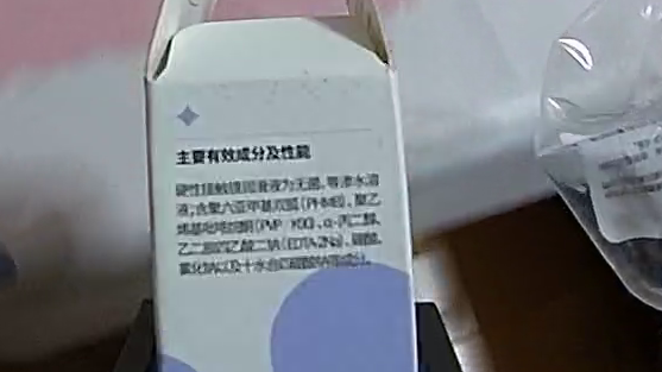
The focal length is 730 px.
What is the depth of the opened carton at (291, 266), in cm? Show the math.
True size ≈ 3.5 cm
Edge pixels: (154, 273), (411, 260)
Apparent size = √((411 - 154)² + (273 - 260)²) = 257 px
Depth = focal length × true size / apparent size = 730 × 3.5 / 257 = 9.9 cm
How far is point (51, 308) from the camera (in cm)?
21.3
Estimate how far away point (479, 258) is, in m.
0.905
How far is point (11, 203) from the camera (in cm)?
20.4
